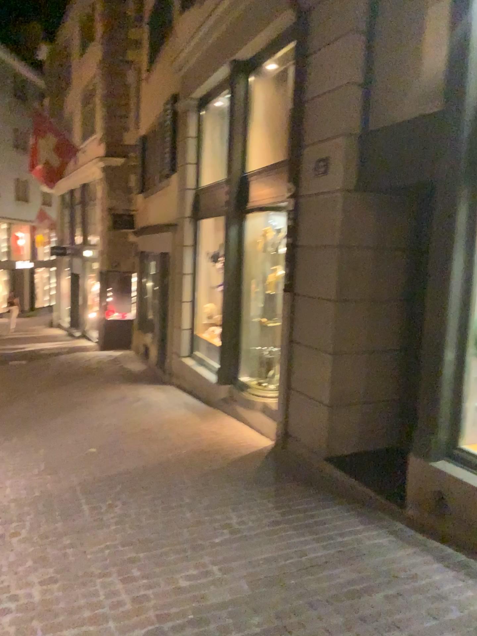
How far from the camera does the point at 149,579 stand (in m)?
2.91

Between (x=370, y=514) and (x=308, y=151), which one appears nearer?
(x=370, y=514)

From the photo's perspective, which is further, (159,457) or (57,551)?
(159,457)

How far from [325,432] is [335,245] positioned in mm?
1691

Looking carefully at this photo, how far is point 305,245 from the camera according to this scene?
16.1 feet

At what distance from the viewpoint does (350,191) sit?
4.57 metres

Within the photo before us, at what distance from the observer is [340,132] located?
4520mm

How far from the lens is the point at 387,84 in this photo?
4.24 metres

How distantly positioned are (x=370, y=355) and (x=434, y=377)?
4.11ft

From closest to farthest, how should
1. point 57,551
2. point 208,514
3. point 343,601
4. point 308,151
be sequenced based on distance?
point 343,601 → point 57,551 → point 208,514 → point 308,151

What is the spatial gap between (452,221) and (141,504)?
9.75 feet

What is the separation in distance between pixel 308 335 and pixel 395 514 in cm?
177

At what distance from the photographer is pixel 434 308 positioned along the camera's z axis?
11.9 ft

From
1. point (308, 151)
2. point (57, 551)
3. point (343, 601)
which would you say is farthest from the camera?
point (308, 151)

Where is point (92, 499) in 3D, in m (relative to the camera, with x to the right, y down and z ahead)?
(-1.10, 1.42, 3.98)

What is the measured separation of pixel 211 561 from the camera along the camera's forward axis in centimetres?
310

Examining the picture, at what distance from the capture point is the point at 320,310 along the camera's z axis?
4.79 metres

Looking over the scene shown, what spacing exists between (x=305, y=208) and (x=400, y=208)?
855 mm

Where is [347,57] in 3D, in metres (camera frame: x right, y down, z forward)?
(0.92, -2.13, 4.43)

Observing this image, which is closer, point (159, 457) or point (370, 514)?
point (370, 514)

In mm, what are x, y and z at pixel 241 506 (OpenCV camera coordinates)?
(25, 1437, 3881)

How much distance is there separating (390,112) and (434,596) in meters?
3.42

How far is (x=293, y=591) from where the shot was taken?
9.18ft
